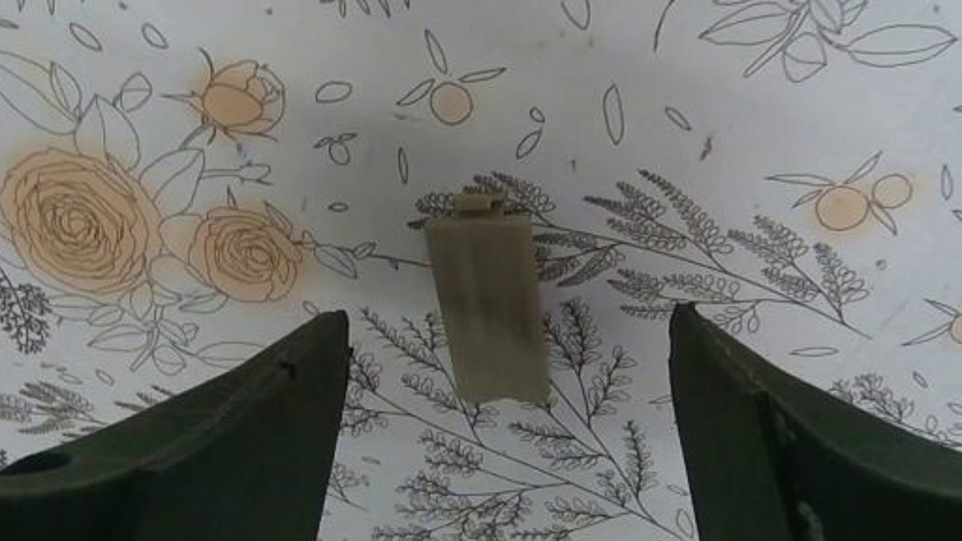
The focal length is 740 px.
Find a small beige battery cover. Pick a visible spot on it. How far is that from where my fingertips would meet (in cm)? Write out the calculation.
Where the fingertips would meet: at (508, 328), depth ≈ 14.9 cm
Small beige battery cover: at (491, 310), depth ≈ 17.3 cm
Forward = object depth - fingertip depth = 17.3 - 14.9 = 2.4 cm
Right of the fingertips ≈ -0.4 cm
Down from the fingertips ≈ -0.1 cm
Total distance = √(forward² + right² + down²) = √(2.4² + (-0.4)² + (-0.1)²) = 2.4 cm
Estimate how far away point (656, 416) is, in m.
0.193
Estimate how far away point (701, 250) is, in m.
0.171
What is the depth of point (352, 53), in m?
0.156
